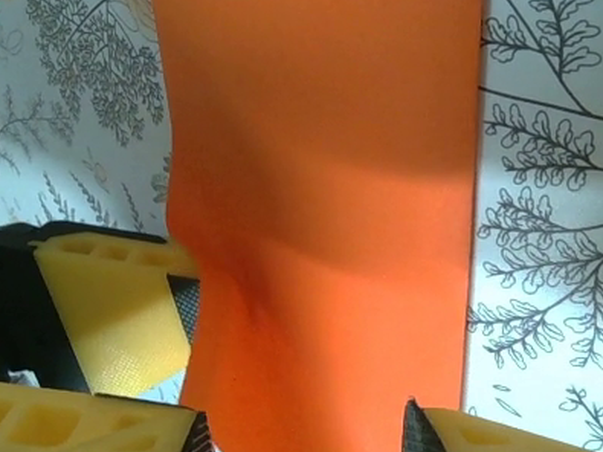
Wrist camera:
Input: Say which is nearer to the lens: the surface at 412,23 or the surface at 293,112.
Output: The surface at 412,23 is in front.
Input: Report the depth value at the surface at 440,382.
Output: The depth is 13.4 cm.
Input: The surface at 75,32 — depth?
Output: Depth: 19.6 cm.
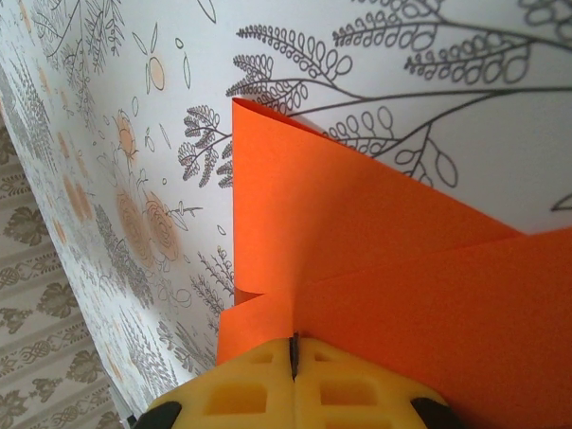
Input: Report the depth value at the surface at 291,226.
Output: The depth is 7.8 cm.
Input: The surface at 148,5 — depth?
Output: Depth: 9.7 cm.
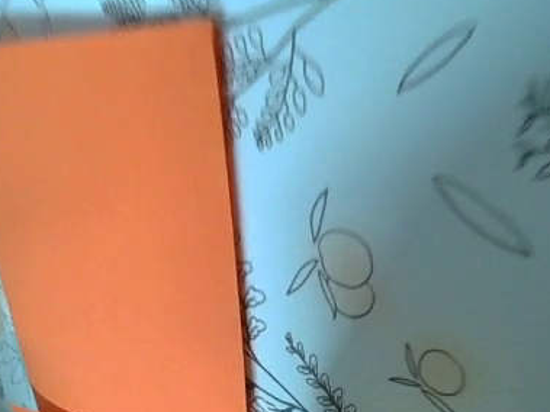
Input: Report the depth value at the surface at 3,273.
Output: The depth is 16.3 cm.
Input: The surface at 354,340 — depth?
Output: Depth: 8.3 cm.
